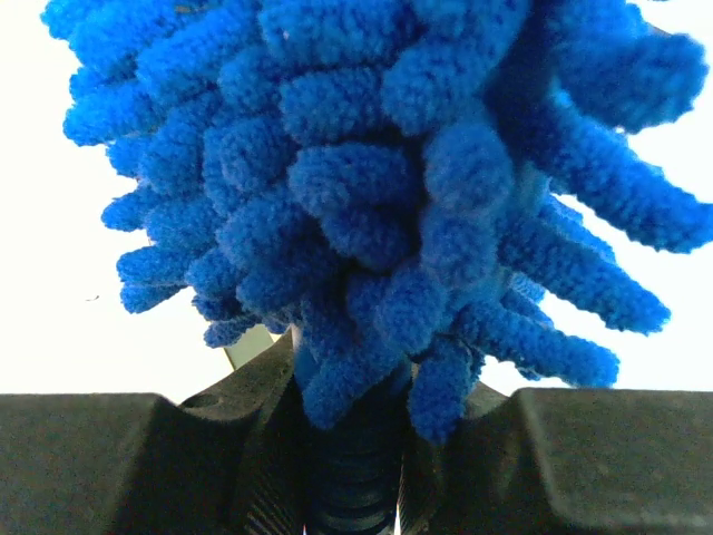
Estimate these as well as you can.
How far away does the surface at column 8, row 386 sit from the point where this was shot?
I'd say 23.5 cm.

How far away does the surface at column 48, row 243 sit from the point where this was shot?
I'd say 26.1 cm.

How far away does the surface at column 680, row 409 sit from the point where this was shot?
I'd say 3.4 cm.

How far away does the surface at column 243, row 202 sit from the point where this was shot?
I'd say 6.2 cm.

